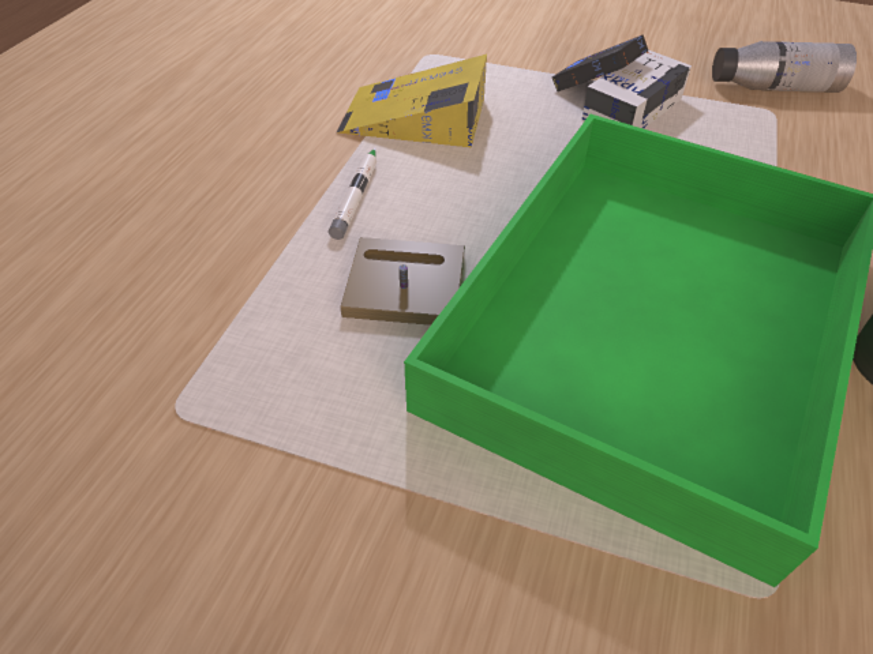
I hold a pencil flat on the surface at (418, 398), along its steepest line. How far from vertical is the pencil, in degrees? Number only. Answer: 0
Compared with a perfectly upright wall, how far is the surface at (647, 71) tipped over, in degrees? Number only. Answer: 90
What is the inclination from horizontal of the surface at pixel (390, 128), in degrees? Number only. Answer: 90
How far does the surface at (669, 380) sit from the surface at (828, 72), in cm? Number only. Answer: 39
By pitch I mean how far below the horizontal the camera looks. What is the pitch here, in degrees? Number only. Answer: 49
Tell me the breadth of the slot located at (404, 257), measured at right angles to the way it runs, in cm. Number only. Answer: 1
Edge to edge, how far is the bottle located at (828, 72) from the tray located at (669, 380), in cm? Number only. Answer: 17
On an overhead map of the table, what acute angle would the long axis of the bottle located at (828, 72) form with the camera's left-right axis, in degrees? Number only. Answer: 3
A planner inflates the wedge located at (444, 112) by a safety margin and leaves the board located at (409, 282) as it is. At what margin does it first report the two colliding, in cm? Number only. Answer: 14
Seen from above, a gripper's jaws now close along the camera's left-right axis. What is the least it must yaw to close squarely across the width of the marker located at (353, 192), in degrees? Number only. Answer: 11
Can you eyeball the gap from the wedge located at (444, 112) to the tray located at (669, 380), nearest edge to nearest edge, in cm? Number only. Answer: 9
